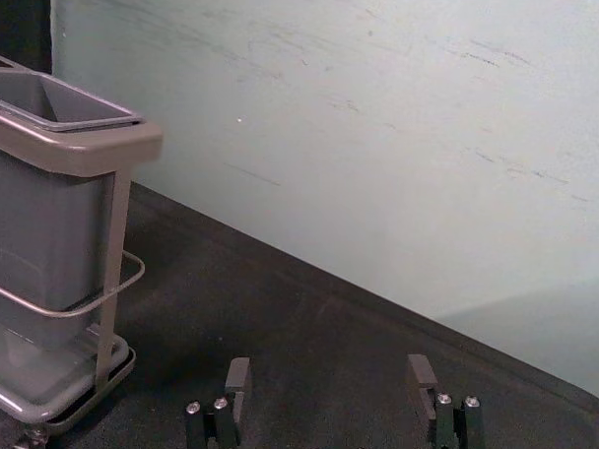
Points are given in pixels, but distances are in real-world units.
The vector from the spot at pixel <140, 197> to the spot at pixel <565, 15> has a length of 60 cm.
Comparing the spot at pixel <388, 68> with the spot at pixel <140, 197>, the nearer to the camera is the spot at pixel <140, 197>.
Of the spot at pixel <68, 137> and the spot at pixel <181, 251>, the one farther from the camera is the spot at pixel <181, 251>.
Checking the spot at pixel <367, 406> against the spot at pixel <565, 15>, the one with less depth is the spot at pixel <367, 406>.
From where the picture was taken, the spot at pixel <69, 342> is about 23 cm away.
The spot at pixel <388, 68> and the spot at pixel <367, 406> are 51 cm apart.
